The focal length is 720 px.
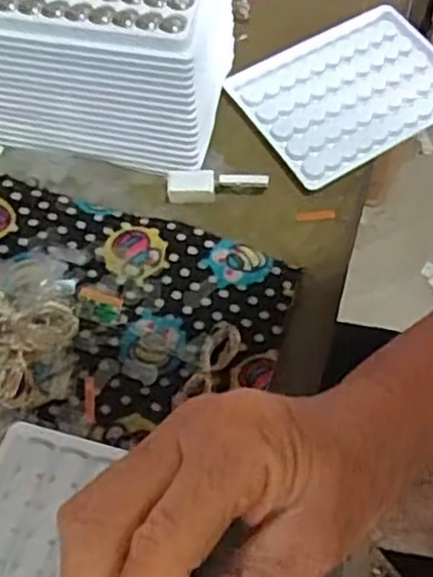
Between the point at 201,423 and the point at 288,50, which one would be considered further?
the point at 288,50

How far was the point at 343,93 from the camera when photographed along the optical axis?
424 mm

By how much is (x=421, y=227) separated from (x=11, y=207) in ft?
2.963

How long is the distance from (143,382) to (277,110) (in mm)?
177

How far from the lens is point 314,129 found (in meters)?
0.414

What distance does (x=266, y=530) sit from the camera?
9.46 inches

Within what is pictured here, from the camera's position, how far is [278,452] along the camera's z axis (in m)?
0.230

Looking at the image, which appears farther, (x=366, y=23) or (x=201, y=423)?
(x=366, y=23)

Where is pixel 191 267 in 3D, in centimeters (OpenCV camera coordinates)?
(-1.2, -1.2, 38.0)

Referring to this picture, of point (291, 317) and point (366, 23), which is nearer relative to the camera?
point (291, 317)

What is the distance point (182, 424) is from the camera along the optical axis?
25.0 cm

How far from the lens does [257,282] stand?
0.374m

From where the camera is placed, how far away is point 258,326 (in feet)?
1.197

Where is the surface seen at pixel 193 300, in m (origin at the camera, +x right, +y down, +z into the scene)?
(-0.010, 0.005, 0.373)

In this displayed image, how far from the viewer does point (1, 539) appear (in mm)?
328

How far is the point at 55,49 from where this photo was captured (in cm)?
35.7

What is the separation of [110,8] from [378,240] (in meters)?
0.884

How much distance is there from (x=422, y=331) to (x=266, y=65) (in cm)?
20.5

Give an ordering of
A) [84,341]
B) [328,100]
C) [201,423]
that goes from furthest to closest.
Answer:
[328,100] → [84,341] → [201,423]

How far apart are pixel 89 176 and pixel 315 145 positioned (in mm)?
130

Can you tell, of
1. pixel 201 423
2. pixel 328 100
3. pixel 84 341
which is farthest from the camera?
pixel 328 100

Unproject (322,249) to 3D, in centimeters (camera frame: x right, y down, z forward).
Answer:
(5.7, -2.1, 38.4)

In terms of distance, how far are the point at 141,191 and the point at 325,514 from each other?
22.4cm
